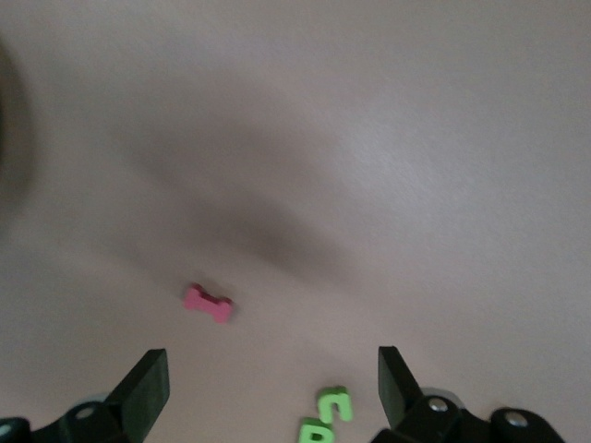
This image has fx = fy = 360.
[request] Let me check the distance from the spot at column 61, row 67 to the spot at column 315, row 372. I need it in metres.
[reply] The direct distance between the spot at column 61, row 67 and the spot at column 315, row 372 works out to 0.268 metres.
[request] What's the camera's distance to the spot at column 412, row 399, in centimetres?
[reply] The spot at column 412, row 399 appears at a camera distance of 11.2 centimetres.
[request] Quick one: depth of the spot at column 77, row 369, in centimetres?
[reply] Along the camera's viewing axis, the spot at column 77, row 369 is 27.1 centimetres out.
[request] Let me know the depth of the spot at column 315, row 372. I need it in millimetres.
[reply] The camera is separated from the spot at column 315, row 372 by 264 millimetres.
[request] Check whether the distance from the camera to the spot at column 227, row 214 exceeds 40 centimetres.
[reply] no
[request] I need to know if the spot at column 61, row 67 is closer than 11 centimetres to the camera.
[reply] no
